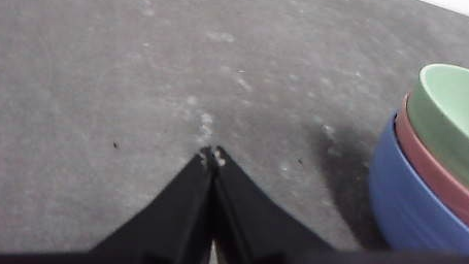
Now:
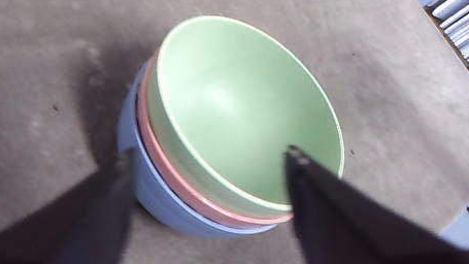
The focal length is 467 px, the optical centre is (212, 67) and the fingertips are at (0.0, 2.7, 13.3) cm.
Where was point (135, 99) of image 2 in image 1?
[393, 129]
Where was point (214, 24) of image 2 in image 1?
out of view
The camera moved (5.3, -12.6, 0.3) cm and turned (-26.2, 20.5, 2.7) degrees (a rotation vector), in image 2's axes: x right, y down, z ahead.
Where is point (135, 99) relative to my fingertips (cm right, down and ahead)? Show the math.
Match in image 1: (393, 129)
Lens distortion: small
Corrected for the turn = (393, 129) rotated by (26.2, -20.5, -2.7) degrees = (217, -94)
Parallax in y = -94 − 99 = -193 px
Pixels from centre = -94 − 67 = -161 px
Depth = (focal length × move down − pixels from centre × move ahead) / parallax = (467 × (-12.6) − (-161) × 0.3) / (-193) = (-5884.2 − (-48.3)) / (-193) = -5835.9 / (-193) = 30.2 cm
Right of the camera = (x − centre x) × depth / focal length = (135 − 212) × 30.2 / 467 = -5.0 cm
Down from the camera = (y − centre y) × depth / focal length = (99 − 67) × 30.2 / 467 = 2.1 cm
Offset = (right, down, depth) − fingertips = (-5.0, 2.1, 30.2) − (0.0, 2.7, 13.3) = (-5.0, -0.6, 16.9) cm
Between the fingers? no
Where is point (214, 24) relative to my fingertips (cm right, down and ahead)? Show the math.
Match in image 1: out of view, so can't triangulate
Depth by eye ≈ 34.8 cm
Right of the camera = (x − centre x) × depth / focal length = (214 − 212) × 34.8 / 467 = 0.1 cm
Down from the camera = (y − centre y) × depth / focal length = (24 − 67) × 34.8 / 467 = -3.2 cm
Offset = (right, down, depth) − fingertips = (0.1, -3.2, 34.8) − (0.0, 2.7, 13.3) = (0.1, -5.9, 21.5) cm
Between the fingers? no
